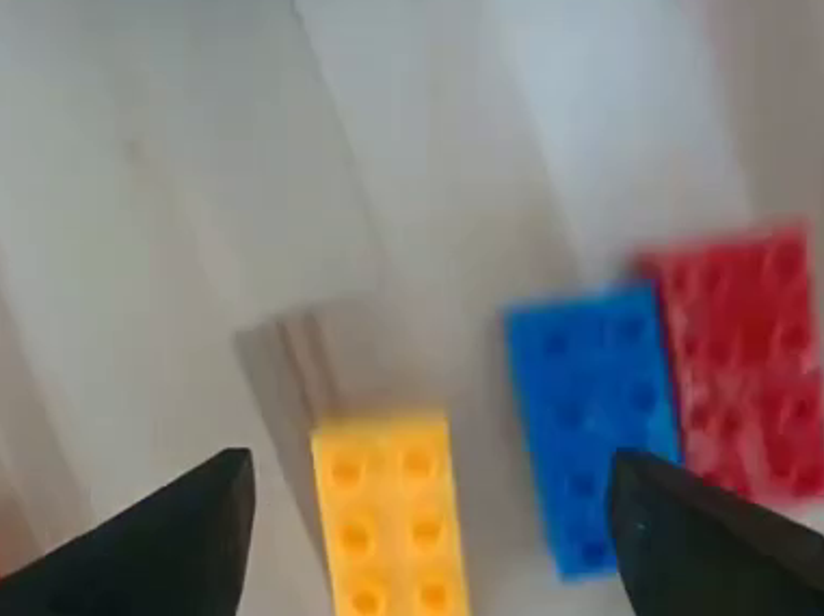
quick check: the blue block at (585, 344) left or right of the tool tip Right
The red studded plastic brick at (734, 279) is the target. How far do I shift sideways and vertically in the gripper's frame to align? 6.8 centimeters to the right / 2.0 centimeters up
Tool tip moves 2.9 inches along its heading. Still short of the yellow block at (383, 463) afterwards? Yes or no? No
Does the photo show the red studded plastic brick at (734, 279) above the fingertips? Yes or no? Yes
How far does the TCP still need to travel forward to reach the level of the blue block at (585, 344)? ~4.9 centimeters
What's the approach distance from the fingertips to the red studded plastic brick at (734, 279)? ~5.0 centimeters
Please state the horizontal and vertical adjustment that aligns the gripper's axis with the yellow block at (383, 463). 0.7 centimeters to the left / 2.1 centimeters down
